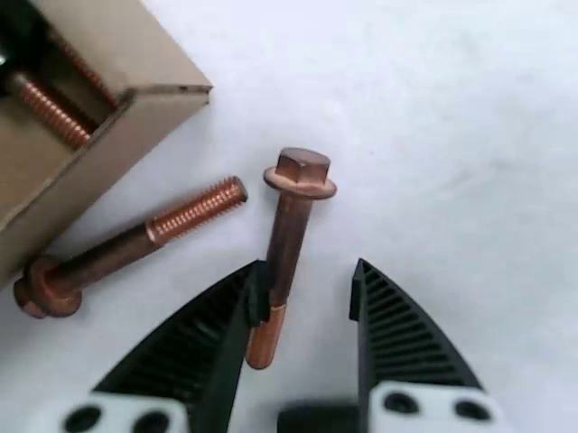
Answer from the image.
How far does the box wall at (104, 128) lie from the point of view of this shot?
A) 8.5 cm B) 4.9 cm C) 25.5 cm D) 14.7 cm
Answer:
A) 8.5 cm
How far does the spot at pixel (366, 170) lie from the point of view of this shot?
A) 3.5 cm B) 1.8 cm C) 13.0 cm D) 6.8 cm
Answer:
C) 13.0 cm
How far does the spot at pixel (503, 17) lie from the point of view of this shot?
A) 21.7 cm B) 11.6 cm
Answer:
B) 11.6 cm
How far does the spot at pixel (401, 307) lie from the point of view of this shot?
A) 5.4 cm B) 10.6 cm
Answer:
B) 10.6 cm
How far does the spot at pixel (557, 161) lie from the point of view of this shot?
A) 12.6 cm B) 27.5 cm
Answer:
A) 12.6 cm
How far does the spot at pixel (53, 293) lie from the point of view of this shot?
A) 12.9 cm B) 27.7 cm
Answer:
A) 12.9 cm
